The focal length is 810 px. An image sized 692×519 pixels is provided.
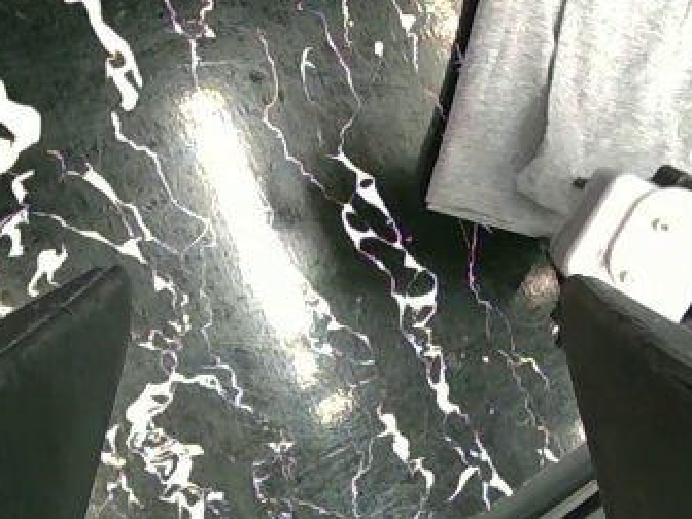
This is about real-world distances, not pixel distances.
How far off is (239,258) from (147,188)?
54mm

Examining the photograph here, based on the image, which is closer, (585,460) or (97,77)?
(97,77)

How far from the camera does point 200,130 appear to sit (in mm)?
356

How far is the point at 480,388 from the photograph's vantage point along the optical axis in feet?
1.447

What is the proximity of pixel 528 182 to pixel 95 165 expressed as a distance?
21.7 centimetres

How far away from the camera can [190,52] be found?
34.9 centimetres

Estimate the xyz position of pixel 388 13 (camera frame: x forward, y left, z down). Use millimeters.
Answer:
(384, -21, -120)

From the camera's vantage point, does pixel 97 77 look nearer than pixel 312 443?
Yes

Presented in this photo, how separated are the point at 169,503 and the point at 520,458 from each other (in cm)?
19.6

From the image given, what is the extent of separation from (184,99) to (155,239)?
6.3cm

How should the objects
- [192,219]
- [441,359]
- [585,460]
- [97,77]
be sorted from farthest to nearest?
1. [585,460]
2. [441,359]
3. [192,219]
4. [97,77]

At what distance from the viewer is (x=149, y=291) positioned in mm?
359

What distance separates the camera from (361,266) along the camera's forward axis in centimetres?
40.0

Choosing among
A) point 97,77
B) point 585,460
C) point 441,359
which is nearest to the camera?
point 97,77

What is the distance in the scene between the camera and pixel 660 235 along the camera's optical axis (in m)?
0.264

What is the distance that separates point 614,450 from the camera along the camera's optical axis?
0.124 metres

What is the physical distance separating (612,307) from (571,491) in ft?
1.281

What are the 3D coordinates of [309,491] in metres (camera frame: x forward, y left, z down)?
(0.408, 0.018, 0.114)

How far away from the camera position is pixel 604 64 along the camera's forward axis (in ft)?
1.443

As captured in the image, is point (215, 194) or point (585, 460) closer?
point (215, 194)

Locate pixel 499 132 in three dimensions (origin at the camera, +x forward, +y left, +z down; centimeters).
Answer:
(41.7, -8.0, -6.7)

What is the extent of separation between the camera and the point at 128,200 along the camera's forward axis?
0.349m

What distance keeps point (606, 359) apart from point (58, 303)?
0.085m
